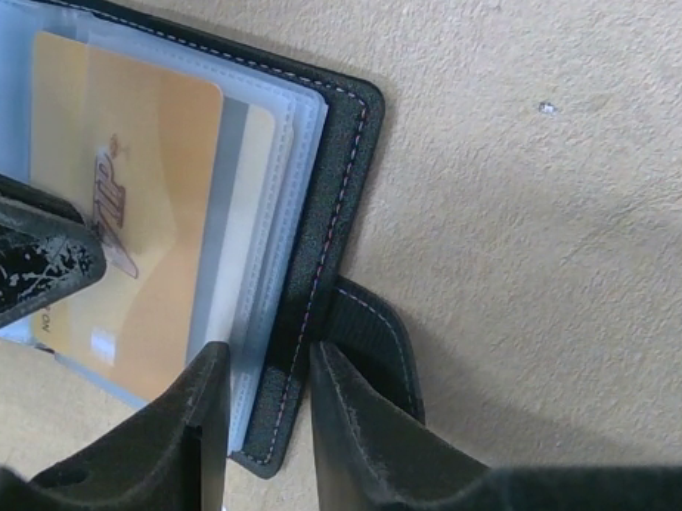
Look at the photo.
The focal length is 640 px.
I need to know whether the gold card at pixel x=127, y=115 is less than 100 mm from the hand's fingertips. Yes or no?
Yes
